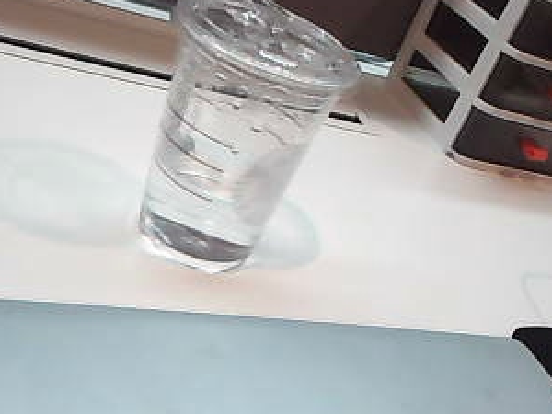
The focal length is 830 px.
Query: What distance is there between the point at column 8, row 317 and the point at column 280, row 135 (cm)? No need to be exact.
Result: 15 centimetres
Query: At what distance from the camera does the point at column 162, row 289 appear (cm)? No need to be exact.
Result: 40 centimetres
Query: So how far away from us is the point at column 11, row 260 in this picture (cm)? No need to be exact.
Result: 38 centimetres
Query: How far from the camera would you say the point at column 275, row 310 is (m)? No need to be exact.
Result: 0.43 metres
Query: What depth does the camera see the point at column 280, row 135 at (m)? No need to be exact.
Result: 0.39 metres
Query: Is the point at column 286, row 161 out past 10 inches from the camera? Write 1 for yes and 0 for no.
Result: 1
